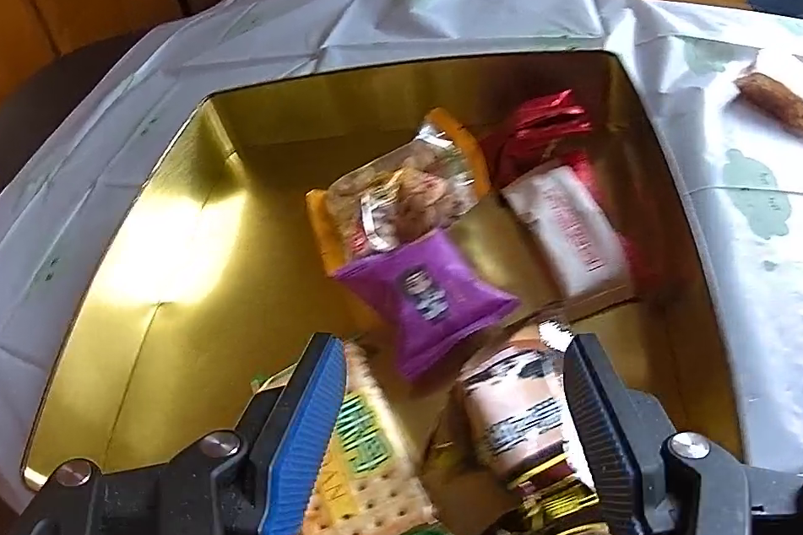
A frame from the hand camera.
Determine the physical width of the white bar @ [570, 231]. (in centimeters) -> About 3.5 centimeters, judging by the image.
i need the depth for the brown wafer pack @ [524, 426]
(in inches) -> About 6.1 inches from the camera.
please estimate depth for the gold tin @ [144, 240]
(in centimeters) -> About 25.8 centimeters from the camera.
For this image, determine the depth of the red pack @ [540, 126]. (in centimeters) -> About 27.6 centimeters from the camera.
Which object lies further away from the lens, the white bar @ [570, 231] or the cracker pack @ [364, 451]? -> Looks like the white bar.
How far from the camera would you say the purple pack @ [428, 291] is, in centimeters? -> Depth: 20.9 centimeters.
